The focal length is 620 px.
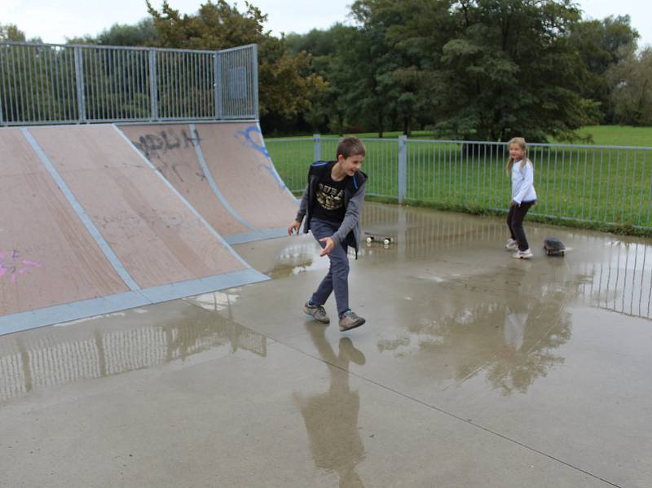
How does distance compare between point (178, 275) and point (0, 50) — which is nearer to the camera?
point (178, 275)

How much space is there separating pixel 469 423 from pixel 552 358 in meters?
1.35

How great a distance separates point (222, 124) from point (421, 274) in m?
5.97

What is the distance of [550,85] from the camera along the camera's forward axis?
2136 cm

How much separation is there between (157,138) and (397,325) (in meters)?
6.75

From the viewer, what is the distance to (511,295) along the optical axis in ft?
21.1

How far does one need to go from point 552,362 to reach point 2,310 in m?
4.72

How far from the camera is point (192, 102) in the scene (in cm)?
1235

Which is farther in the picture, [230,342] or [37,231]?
[37,231]

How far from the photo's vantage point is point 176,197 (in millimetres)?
8062

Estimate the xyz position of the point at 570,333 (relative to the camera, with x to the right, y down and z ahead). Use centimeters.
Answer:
(208, 76, 529)

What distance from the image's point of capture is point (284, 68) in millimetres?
18250

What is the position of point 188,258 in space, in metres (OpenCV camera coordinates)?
(-1.55, 0.17, 7.03)

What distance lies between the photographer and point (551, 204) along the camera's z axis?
12.1 meters

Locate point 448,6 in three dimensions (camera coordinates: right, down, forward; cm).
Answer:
(439, -849, 2228)

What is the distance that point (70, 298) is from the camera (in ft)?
19.5

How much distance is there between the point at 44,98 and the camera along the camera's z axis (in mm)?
10703

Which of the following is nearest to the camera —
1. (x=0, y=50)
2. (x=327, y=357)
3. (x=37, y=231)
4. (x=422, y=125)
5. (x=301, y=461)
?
(x=301, y=461)

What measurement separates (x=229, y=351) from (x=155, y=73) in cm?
767

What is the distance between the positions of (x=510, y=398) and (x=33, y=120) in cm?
949

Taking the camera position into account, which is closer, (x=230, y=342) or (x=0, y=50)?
(x=230, y=342)

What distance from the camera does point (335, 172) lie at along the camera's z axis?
17.0ft

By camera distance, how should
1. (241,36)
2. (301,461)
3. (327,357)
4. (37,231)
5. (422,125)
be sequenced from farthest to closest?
(422,125), (241,36), (37,231), (327,357), (301,461)
